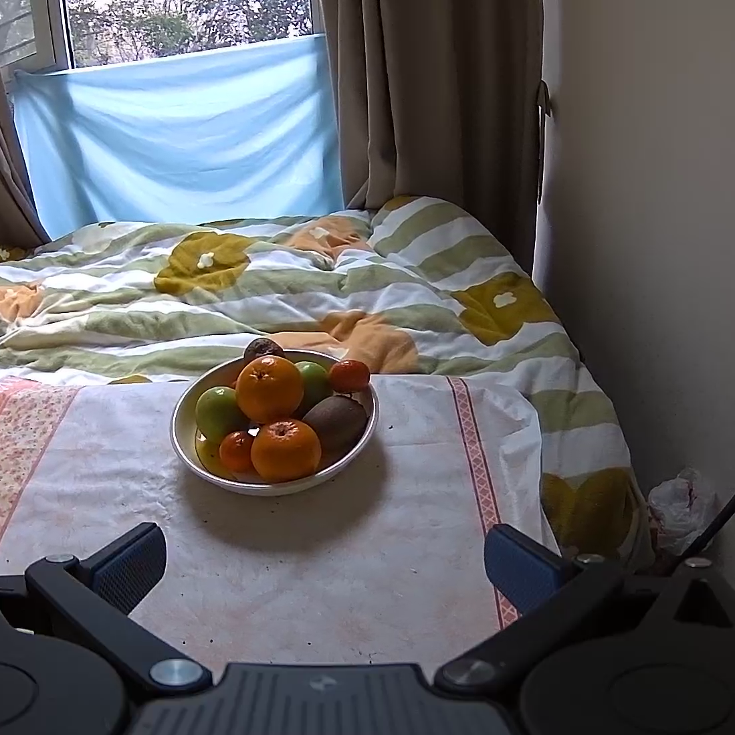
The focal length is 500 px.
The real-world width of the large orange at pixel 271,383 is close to 6 cm.
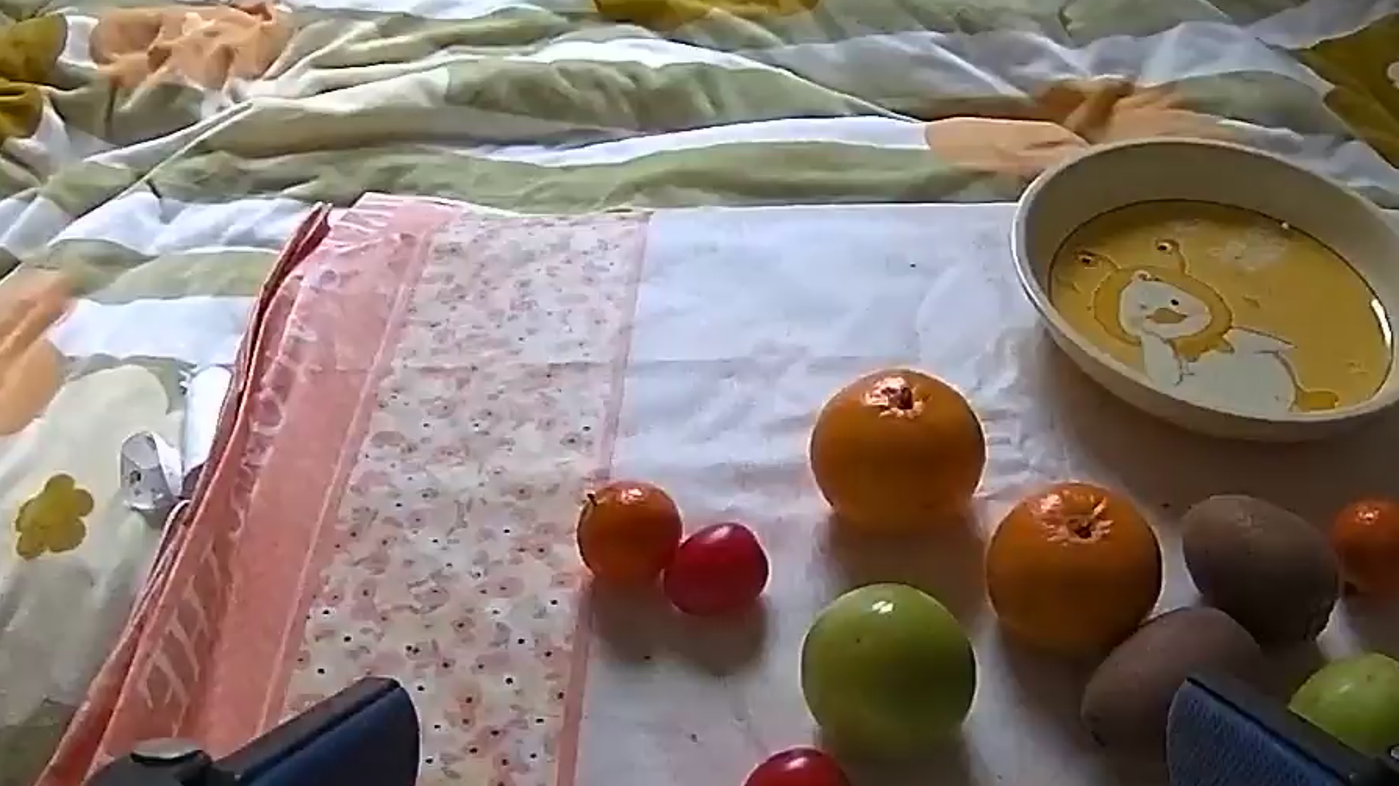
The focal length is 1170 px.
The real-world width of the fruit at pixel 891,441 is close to 6 cm.
